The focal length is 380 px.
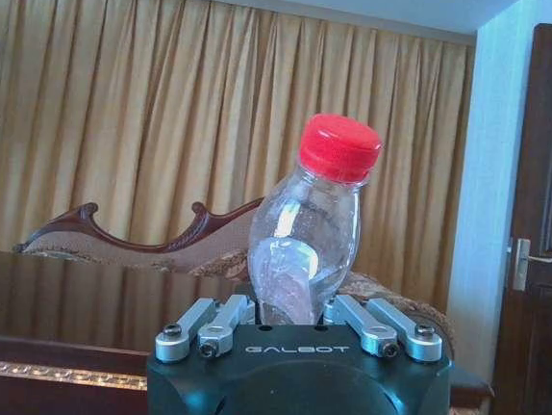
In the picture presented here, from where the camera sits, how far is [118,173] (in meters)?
2.460

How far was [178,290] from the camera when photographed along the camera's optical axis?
26.21 inches

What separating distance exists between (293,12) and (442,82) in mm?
1184

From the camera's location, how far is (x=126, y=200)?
7.959ft

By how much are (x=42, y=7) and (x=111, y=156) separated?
1.072 metres

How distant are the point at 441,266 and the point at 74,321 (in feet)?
8.859

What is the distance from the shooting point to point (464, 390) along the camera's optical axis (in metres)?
0.429

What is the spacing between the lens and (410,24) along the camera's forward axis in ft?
8.341

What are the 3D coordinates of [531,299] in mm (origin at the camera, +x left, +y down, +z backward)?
(-1172, 425, -1746)

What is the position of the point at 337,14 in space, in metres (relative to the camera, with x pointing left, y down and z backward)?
(-0.415, -1.311, -2.556)

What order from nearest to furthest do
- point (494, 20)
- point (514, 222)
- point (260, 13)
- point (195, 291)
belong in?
1. point (195, 291)
2. point (514, 222)
3. point (494, 20)
4. point (260, 13)

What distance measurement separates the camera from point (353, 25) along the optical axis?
2.663m

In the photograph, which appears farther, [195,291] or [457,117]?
[457,117]

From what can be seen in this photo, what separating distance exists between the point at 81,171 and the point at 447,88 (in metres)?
2.631

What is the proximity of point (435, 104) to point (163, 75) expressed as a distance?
192.7cm

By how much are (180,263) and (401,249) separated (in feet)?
5.002

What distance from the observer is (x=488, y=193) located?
2.038 m

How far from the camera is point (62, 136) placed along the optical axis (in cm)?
241.9

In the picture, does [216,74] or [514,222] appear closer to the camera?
[514,222]

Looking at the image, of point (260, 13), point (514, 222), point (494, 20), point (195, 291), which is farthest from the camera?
point (260, 13)

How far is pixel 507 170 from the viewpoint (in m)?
1.918

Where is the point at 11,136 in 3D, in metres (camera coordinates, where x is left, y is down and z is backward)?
(1.724, -0.463, -2.379)

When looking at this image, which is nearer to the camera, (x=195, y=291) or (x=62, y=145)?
(x=195, y=291)
